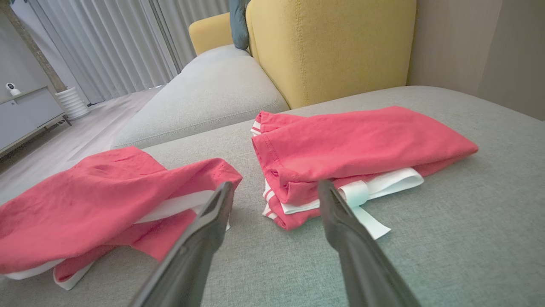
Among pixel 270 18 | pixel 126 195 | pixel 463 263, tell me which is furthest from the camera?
pixel 270 18

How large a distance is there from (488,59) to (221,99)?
0.625 m

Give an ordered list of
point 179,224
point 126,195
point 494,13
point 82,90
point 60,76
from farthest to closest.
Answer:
point 82,90 > point 60,76 > point 494,13 > point 179,224 > point 126,195

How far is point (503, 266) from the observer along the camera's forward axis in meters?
0.132

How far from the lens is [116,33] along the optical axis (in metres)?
2.928

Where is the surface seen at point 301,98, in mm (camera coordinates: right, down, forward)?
(78, -195, 569)

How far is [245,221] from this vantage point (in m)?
0.199

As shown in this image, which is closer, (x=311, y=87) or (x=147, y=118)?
(x=311, y=87)

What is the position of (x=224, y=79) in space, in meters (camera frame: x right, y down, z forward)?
(-0.194, -0.364, 0.837)

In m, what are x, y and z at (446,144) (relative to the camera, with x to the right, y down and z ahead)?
(0.170, -0.026, 0.201)

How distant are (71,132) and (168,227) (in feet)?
9.780

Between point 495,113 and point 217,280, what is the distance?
0.411 metres

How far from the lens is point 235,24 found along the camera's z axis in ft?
5.208

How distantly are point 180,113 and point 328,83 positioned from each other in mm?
429

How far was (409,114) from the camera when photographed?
0.245 meters

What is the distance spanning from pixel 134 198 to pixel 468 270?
0.824 ft

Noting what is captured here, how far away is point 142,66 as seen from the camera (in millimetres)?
3221

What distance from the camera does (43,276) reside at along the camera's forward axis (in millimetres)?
196

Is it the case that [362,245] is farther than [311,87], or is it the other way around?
[311,87]

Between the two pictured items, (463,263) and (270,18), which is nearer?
(463,263)

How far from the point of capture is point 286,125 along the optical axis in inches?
9.68

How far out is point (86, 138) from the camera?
1897mm

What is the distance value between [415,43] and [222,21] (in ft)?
8.108
